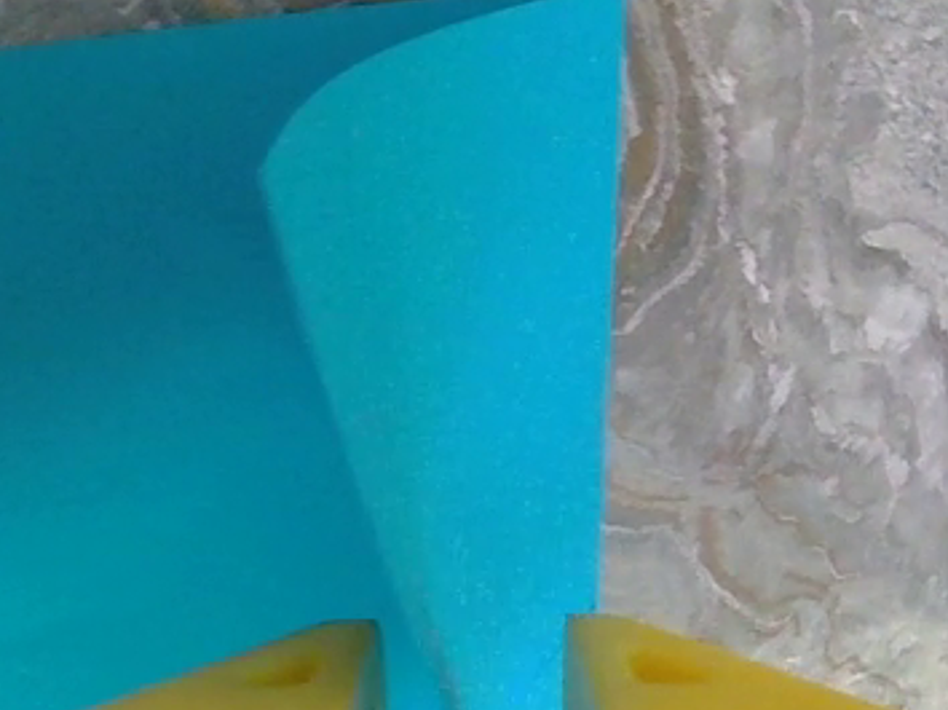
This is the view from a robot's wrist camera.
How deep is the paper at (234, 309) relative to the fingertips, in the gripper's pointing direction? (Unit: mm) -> 34
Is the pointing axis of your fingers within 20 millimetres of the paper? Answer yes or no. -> no
